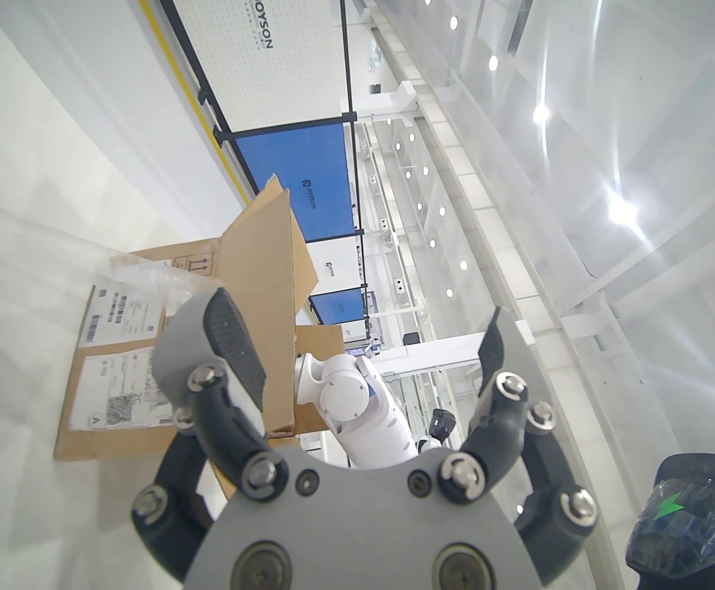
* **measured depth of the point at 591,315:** 4.04 meters
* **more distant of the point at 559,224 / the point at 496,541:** the point at 559,224
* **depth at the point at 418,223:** 7.35 meters
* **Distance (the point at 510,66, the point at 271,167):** 4.72 meters
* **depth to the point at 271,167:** 2.49 meters
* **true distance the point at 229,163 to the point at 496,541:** 2.86 meters
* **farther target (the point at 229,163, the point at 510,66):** the point at 510,66
